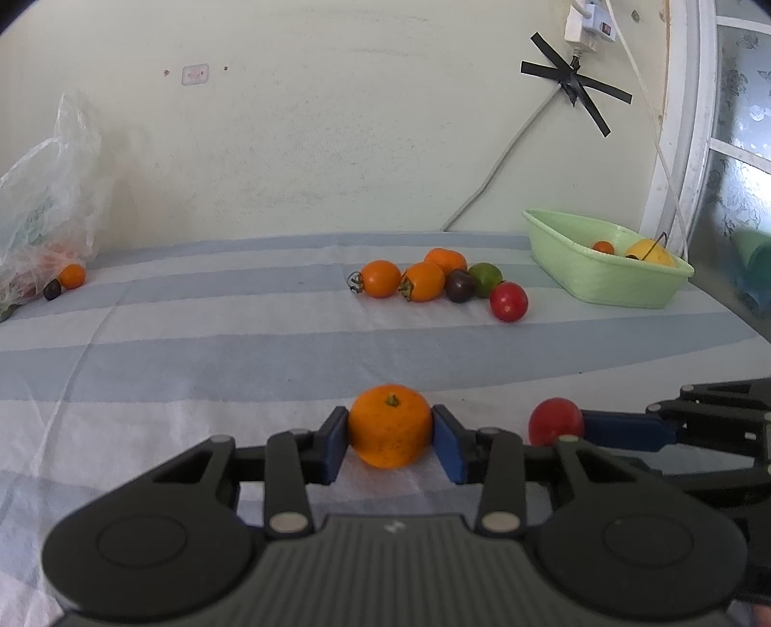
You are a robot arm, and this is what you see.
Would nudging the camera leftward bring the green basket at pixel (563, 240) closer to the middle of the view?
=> no
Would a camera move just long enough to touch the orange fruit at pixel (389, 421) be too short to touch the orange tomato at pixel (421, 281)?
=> yes
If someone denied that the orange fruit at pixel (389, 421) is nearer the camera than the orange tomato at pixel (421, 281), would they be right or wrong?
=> wrong
